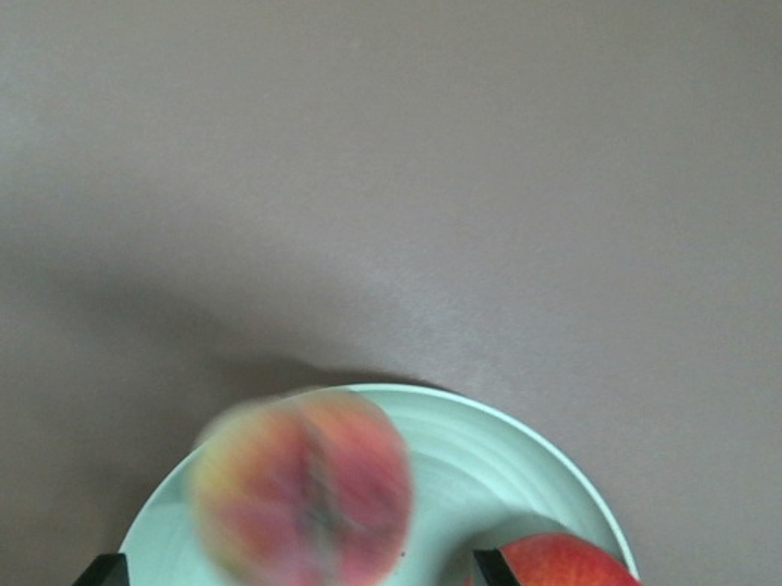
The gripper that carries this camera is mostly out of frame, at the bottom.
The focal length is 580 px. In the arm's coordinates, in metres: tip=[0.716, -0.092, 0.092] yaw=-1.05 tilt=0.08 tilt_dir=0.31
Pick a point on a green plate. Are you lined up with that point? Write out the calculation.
Green plate: at (493, 484)
Going straight down, the gripper lands at: (305, 523)
Gap right in the picture ≈ 0.082 m
Gap up in the picture ≈ -0.004 m
Picture right, in the arm's axes = (cos(yaw), sin(yaw)) = (cos(-1.05), sin(-1.05)) = (0.498, -0.867)
Picture up, in the arm's axes = (-sin(yaw), cos(yaw)) = (0.867, 0.498)
Move = gap right × picture right + gap up × picture up = 0.082 × (0.498, -0.867) + (-0.004) × (0.867, 0.498) = (0.037, -0.073) m
Target = tip + move = (0.716, -0.092) + (0.037, -0.073) = (0.753, -0.165) m
Length of the move = √(0.037² + (-0.073)²) = 0.082 m
Lined up (within 0.02 m)? 0.082 ≥ 0.02, so no
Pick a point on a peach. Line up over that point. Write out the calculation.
Peach: at (300, 484)
Going straight down, the gripper lands at: (305, 523)
Gap right in the picture ≈ -0.001 m
Gap up in the picture ≈ 0.012 m
Picture right, in the arm's axes = (cos(yaw), sin(yaw)) = (cos(-1.05), sin(-1.05)) = (0.498, -0.867)
Picture up, in the arm's axes = (-sin(yaw), cos(yaw)) = (0.867, 0.498)
Move = gap right × picture right + gap up × picture up = -0.001 × (0.498, -0.867) + 0.012 × (0.867, 0.498) = (0.010, 0.007) m
Target = tip + move = (0.716, -0.092) + (0.010, 0.007) = (0.726, -0.085) m
Length of the move = √(0.010² + 0.007²) = 0.012 m
Lined up before the move (within 0.02 m)? 0.012 < 0.02, so yes
